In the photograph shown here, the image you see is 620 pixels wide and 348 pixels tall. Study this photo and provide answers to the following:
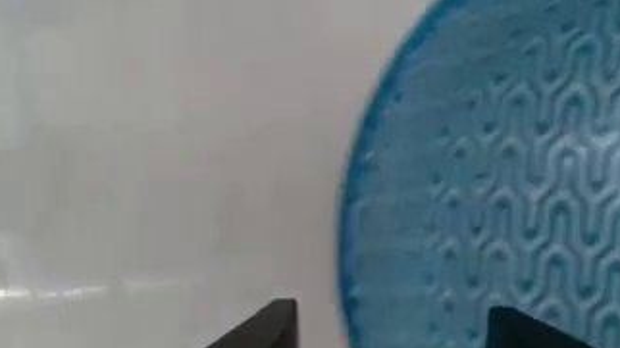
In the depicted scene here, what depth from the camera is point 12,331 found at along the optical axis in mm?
221

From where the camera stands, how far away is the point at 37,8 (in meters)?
0.22

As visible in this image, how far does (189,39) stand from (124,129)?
3.7 centimetres

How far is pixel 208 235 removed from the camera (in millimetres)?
199

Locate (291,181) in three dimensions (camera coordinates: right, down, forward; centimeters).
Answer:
(-0.5, 0.3, 19.1)

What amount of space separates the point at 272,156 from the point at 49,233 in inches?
3.42

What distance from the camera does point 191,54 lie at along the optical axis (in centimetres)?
20.4

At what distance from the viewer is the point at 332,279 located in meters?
0.18

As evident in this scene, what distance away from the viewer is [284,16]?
7.67 inches

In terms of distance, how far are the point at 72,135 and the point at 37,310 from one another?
0.205 feet

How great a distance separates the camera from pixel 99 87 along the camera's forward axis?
21.4 cm

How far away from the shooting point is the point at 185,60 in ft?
0.67

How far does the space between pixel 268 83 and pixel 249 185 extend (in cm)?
3.2

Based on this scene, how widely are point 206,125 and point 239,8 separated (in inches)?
1.49

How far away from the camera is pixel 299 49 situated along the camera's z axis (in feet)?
0.63

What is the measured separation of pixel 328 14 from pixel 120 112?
7.7 cm

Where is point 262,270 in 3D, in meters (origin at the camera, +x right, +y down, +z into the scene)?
(-0.015, 0.030, 0.193)

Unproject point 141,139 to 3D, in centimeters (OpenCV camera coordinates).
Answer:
(-5.5, -1.1, 20.8)
